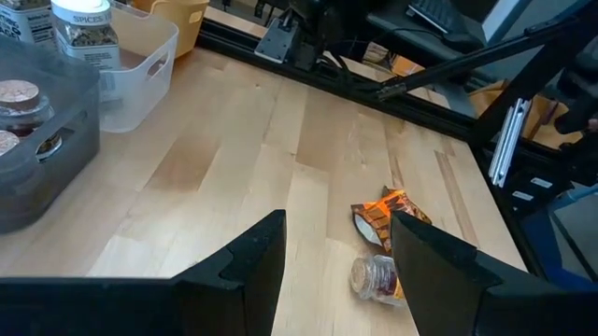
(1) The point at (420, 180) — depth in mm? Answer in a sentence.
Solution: The point at (420, 180) sits 443 millimeters from the camera.
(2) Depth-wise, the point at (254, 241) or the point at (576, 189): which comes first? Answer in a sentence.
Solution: Between the point at (254, 241) and the point at (576, 189), the one more in the foreground is the point at (254, 241).
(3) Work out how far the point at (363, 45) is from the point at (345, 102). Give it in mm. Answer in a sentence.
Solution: From the point at (363, 45) to the point at (345, 102) it is 334 millimeters.
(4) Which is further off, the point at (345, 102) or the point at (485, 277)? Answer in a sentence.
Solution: As for the point at (345, 102) and the point at (485, 277), the farther away is the point at (345, 102).
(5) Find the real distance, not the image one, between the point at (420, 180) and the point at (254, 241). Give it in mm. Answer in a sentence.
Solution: Taking depth into account, the point at (420, 180) and the point at (254, 241) are 410 millimeters apart.
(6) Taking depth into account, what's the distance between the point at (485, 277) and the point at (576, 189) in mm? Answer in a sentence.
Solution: The point at (485, 277) and the point at (576, 189) are 746 millimeters apart.
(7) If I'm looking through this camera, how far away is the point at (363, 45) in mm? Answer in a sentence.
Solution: From the lens, the point at (363, 45) is about 781 millimeters away.
